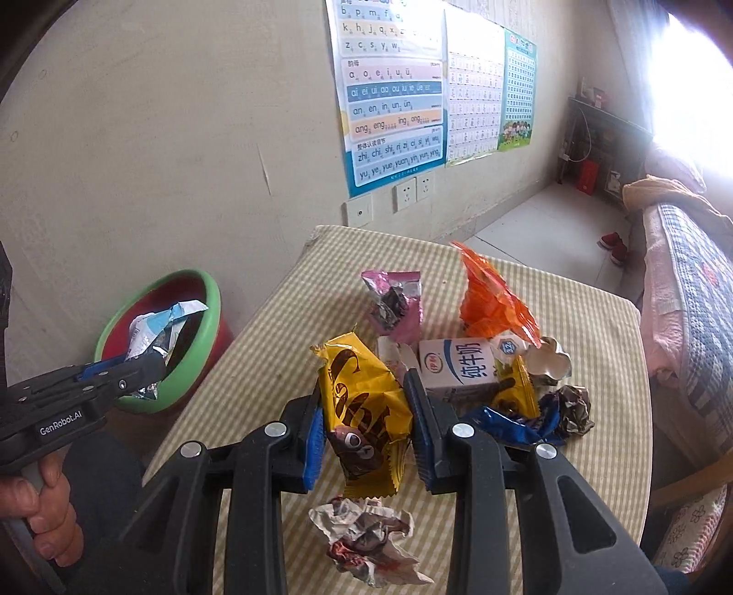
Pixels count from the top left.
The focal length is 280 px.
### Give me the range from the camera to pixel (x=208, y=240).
49.2 cm

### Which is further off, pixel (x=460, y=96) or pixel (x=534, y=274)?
pixel (x=460, y=96)

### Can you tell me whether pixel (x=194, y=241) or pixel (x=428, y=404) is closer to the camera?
pixel (x=428, y=404)

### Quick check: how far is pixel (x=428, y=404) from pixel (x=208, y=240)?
55.4 cm

